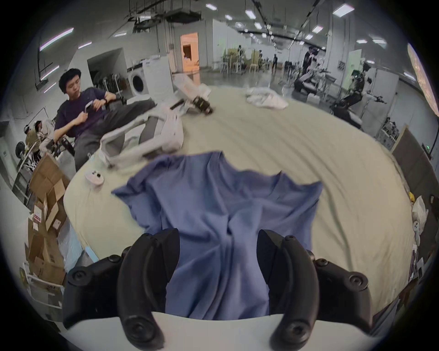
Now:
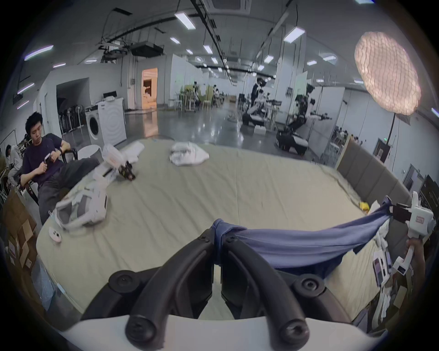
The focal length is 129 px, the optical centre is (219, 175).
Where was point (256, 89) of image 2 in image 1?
[309, 57]
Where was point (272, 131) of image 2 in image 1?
[324, 102]
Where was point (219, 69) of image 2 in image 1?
[263, 35]
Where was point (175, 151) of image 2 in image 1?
[253, 94]
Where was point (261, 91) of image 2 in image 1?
[314, 59]
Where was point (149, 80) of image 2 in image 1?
[188, 45]
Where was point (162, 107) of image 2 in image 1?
[205, 69]
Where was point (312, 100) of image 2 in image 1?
[369, 79]
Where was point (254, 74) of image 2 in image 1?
[302, 42]
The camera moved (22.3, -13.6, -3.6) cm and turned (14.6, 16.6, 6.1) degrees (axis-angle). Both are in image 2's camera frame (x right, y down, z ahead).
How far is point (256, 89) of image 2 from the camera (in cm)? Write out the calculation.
Match in image 1: (309, 57)
Lens distortion: too large to triangulate
Depth ~ 318.7 cm
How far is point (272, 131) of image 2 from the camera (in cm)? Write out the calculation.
Match in image 1: (324, 102)
Lens distortion: too large to triangulate
Depth ~ 355.7 cm
